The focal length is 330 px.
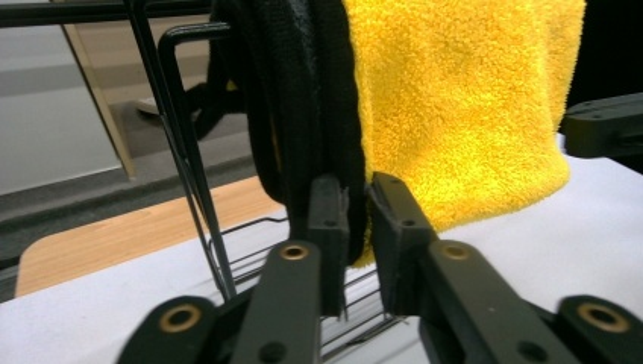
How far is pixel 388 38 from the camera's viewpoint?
0.104m

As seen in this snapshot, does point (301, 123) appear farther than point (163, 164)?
No

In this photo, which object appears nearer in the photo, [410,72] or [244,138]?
[410,72]

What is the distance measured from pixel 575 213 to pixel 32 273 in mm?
650

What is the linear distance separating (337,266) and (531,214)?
0.442m

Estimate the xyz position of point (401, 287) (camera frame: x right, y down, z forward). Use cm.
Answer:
(1.9, 2.5, 7.9)

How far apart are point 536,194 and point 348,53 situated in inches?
4.30

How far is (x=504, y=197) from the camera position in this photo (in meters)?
0.139

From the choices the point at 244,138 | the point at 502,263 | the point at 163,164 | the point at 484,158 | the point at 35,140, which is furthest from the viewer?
the point at 244,138

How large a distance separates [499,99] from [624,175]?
0.547 metres

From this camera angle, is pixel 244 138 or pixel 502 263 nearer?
pixel 502 263

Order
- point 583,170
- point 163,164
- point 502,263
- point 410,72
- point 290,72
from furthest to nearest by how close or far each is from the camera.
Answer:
point 163,164
point 583,170
point 502,263
point 410,72
point 290,72

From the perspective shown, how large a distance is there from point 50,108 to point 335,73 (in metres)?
1.323

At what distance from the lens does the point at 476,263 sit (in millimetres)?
65

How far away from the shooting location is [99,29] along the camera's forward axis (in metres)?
1.039

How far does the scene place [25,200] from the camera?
116.9 centimetres

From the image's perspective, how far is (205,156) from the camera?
4.915ft

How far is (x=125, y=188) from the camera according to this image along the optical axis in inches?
51.27

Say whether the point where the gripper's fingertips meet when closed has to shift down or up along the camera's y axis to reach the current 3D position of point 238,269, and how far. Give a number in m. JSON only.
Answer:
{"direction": "down", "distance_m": 0.082}

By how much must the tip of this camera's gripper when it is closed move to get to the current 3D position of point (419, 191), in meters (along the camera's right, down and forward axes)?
(0.029, -0.004, 0.018)

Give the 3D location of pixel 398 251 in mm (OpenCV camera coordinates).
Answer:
(18, 16, 76)

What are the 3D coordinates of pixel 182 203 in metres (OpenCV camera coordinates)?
(-0.182, 0.028, 0.430)

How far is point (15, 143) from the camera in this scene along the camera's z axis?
1.060 metres

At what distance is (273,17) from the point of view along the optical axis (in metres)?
0.085

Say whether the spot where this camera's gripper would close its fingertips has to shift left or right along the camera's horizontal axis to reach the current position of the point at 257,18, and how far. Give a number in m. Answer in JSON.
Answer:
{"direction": "left", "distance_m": 0.027}

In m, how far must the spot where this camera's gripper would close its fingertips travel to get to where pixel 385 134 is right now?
0.031

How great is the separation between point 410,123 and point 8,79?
130.4 centimetres
